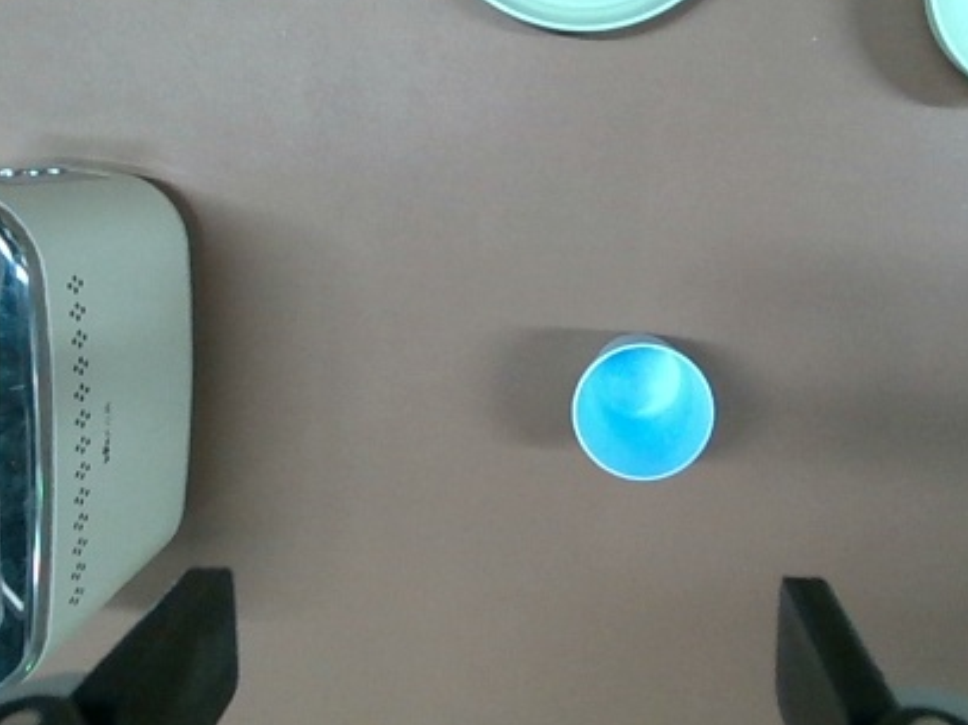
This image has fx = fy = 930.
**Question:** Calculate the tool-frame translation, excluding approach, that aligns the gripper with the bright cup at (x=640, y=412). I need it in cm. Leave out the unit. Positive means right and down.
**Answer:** [5.6, 5.8]

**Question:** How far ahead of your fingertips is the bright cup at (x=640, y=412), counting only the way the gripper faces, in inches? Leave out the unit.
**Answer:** 16.2

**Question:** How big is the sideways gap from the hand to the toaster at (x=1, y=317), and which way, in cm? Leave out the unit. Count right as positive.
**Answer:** -24.1

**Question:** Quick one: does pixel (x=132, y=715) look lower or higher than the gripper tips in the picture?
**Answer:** Lower

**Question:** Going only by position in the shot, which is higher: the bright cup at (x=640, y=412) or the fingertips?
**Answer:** The bright cup at (x=640, y=412)

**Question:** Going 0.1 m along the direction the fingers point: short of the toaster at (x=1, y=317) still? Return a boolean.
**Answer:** True

